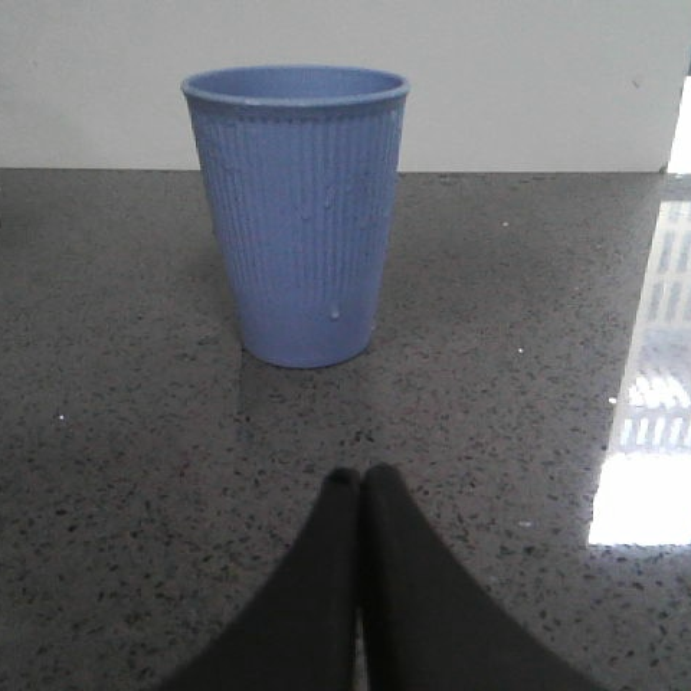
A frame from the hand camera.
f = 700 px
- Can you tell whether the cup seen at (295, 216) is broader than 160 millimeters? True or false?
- false
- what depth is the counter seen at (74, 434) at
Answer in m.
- 0.246 meters
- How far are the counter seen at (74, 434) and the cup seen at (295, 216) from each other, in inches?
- 4.3 inches
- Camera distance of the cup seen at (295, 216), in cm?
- 23.1 centimeters
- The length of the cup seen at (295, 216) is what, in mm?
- 121 millimeters
